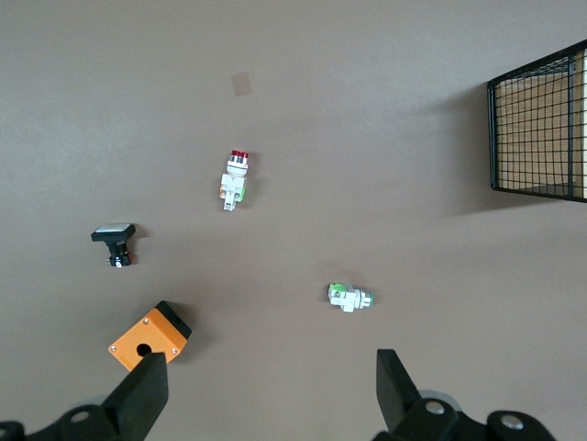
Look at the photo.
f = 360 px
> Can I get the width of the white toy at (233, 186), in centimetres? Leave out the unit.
3.2
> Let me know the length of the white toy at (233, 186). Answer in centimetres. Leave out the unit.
8.2
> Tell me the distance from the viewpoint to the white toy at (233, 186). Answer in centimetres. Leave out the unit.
48.6
